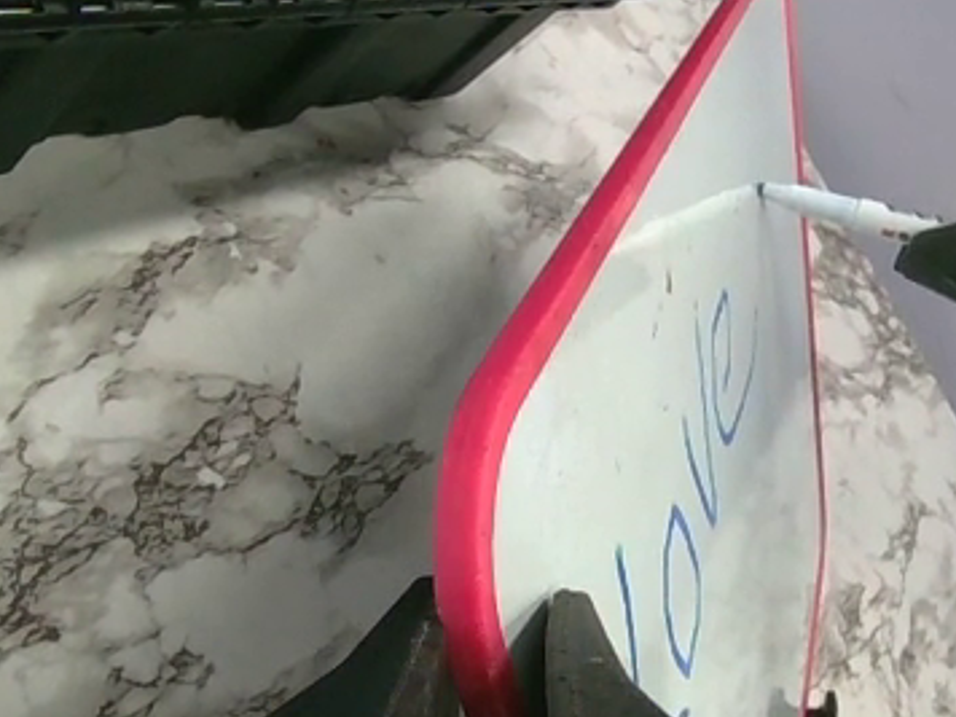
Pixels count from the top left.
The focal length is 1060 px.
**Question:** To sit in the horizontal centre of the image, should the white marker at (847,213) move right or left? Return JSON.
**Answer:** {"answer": "left"}

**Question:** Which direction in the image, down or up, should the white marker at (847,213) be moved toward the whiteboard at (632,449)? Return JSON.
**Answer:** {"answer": "down"}

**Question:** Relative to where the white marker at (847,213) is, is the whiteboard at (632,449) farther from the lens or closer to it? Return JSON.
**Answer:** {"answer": "closer"}

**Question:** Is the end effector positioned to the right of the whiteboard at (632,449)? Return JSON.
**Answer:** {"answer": false}

